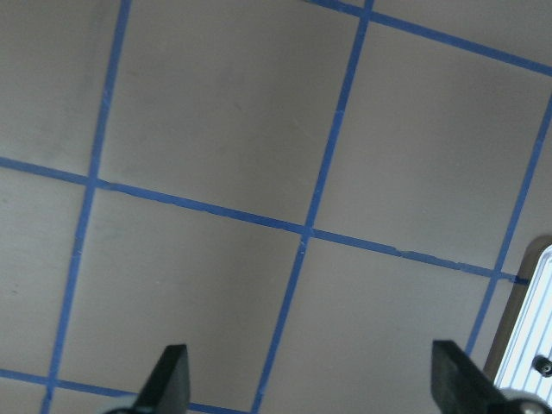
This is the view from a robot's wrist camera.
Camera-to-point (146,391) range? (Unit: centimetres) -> about 11.4cm
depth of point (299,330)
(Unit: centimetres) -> about 47.6cm
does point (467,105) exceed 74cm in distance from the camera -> no
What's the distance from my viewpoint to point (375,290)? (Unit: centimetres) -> about 47.5cm
